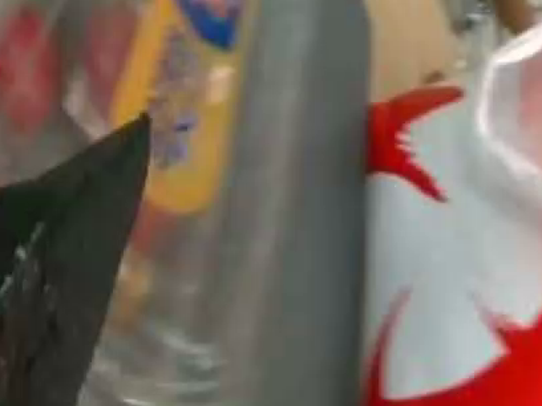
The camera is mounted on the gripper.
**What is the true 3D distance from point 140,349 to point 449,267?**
about 194 millimetres

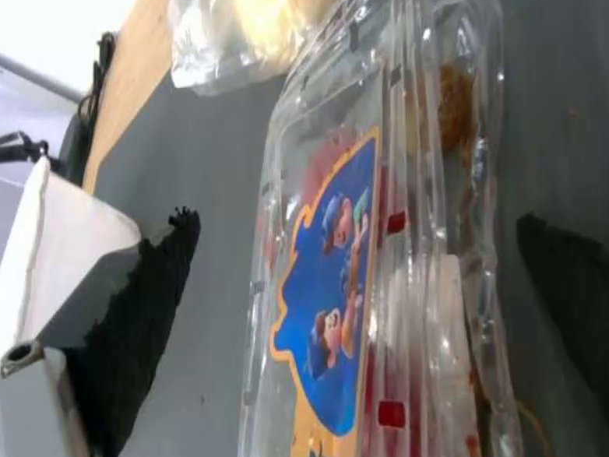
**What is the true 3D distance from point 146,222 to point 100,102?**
about 479 millimetres

